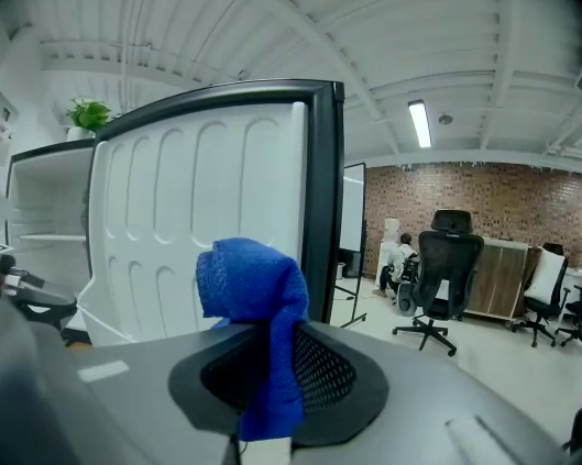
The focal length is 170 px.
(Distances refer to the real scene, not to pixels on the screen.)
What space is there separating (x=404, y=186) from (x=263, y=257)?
3728mm

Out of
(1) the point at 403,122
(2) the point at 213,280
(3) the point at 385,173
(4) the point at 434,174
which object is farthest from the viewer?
(3) the point at 385,173

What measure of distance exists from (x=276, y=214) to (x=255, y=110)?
123 millimetres

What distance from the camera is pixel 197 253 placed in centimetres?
17.7

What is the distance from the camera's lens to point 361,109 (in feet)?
6.823

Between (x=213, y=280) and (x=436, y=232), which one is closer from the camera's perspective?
(x=213, y=280)

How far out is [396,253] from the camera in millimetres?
2541

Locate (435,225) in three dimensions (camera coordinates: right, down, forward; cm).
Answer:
(117.9, -6.2, 112.8)

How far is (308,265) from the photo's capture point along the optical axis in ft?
0.511

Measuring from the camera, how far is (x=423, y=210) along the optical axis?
268.1 centimetres

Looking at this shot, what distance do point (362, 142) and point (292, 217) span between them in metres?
3.519

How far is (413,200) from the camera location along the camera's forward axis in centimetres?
280.6

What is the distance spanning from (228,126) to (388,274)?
9.693 ft

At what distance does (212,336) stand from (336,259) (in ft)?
0.417

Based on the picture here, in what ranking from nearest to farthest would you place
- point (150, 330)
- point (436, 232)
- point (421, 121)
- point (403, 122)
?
1. point (150, 330)
2. point (436, 232)
3. point (421, 121)
4. point (403, 122)

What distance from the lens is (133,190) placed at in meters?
0.176

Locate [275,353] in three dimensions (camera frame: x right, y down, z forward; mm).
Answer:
(-9, 78, 93)

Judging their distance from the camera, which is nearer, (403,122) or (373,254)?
(403,122)

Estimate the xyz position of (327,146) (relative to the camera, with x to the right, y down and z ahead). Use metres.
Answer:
(0.035, -0.083, 0.150)

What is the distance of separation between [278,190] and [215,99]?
139mm

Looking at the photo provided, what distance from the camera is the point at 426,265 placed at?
3.772 feet

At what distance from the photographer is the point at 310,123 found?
0.494 ft

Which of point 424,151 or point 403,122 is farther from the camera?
point 424,151
